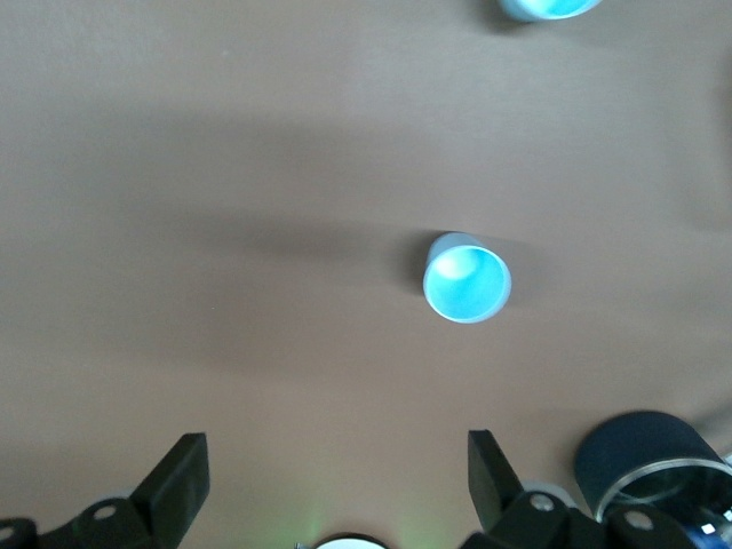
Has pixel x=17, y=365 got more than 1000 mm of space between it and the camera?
nope
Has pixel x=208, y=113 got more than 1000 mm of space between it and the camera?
nope
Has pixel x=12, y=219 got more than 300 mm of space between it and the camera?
yep
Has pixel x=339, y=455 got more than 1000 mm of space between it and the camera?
nope
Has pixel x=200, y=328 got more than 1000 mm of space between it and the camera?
nope
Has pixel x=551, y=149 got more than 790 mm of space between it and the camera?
nope
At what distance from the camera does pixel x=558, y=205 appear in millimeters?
457 mm
